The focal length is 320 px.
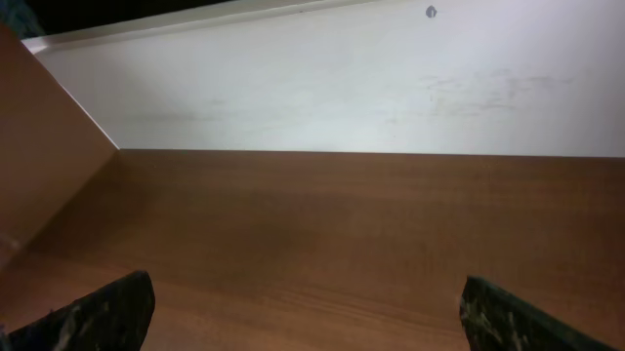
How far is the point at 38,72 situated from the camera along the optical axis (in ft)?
2.997

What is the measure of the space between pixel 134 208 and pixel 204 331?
0.469 m

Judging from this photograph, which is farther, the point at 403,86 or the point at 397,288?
the point at 403,86

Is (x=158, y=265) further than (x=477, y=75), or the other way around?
(x=158, y=265)

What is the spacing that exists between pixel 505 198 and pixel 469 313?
653 millimetres

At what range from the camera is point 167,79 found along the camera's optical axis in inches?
32.92

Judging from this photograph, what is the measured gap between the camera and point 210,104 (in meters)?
0.862

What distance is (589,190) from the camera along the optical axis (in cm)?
61.1

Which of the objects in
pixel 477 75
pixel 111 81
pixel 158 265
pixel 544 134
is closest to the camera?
pixel 477 75

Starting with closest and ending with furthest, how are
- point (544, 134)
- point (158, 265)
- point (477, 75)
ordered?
point (477, 75) → point (544, 134) → point (158, 265)

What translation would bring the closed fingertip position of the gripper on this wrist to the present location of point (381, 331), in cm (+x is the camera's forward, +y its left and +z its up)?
(42.5, -11.8, -22.5)

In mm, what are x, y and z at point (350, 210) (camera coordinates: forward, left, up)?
(711, -90, -80)

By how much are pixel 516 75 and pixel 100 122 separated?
119.3cm

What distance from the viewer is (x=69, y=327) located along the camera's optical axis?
0.063 meters

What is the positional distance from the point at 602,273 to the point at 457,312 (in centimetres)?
23.8

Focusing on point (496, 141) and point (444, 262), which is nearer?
point (444, 262)

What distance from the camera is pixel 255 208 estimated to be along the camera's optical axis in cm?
78.2

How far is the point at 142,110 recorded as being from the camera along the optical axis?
0.959 m

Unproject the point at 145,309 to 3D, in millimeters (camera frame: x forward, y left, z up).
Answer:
(91, 47, -39)

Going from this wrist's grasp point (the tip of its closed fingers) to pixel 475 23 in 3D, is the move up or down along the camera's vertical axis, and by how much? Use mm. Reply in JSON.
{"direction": "up", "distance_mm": 296}

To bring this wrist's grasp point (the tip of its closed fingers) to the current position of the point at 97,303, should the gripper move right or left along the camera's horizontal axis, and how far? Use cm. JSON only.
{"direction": "left", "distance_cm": 4.8}

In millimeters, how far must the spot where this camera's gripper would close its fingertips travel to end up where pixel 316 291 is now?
533

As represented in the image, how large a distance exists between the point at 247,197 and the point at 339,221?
25.7 centimetres

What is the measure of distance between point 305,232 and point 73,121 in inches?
33.84

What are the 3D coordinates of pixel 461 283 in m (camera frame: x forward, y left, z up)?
(0.545, -0.262, -0.188)

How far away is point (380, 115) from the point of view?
2.412 ft

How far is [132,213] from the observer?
0.875 metres
